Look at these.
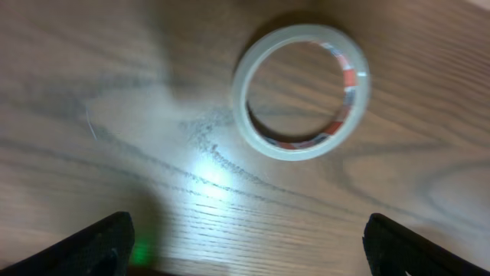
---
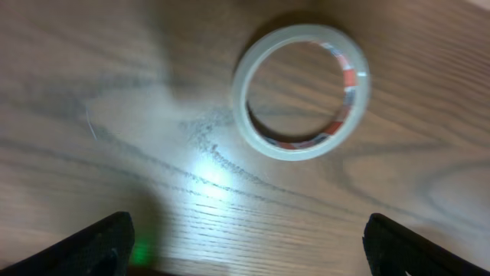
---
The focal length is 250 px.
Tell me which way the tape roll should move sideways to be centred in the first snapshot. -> left
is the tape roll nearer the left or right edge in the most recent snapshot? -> right
